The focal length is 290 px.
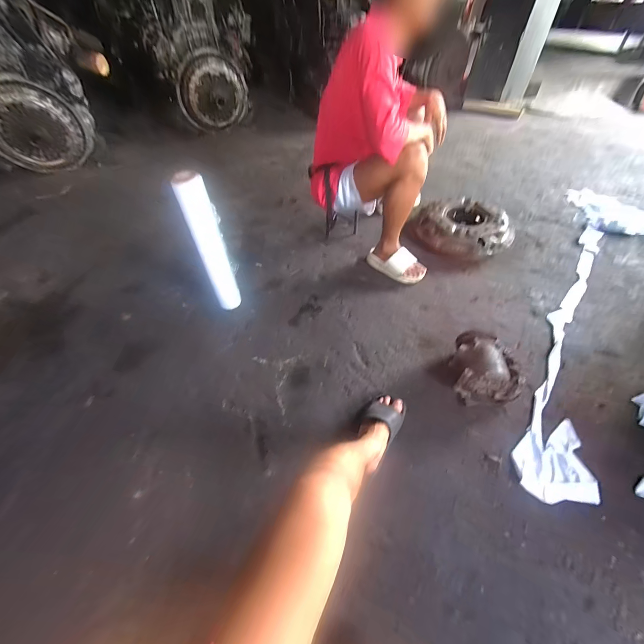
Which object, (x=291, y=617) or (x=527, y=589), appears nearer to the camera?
(x=291, y=617)

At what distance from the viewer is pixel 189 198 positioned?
2.693 feet

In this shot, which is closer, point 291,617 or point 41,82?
point 291,617

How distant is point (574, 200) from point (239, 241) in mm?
1874

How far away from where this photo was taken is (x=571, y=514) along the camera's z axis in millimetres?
728

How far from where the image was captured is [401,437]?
33.11 inches

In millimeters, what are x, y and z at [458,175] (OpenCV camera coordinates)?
(919, -984, 1975)

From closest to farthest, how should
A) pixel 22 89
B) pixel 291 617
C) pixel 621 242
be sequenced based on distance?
1. pixel 291 617
2. pixel 621 242
3. pixel 22 89

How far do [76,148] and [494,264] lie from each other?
8.679ft

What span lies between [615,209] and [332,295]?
162.0 cm

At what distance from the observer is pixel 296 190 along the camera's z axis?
6.075 feet

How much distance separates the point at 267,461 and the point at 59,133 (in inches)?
96.03

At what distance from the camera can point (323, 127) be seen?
110.8 cm

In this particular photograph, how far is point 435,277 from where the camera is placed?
1334mm

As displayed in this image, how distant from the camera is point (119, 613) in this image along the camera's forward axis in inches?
24.83

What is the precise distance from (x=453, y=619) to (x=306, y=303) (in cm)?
98.4

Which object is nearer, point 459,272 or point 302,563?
point 302,563

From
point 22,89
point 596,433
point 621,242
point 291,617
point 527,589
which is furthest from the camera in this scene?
point 22,89

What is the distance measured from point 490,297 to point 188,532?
1.30 metres

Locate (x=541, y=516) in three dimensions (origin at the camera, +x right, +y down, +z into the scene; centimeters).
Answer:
(53.9, 47.9, 72.1)

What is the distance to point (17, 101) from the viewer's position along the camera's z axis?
1.66 m

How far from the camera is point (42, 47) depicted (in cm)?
158.0

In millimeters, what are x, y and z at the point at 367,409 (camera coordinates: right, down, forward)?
(135, 257, 864)
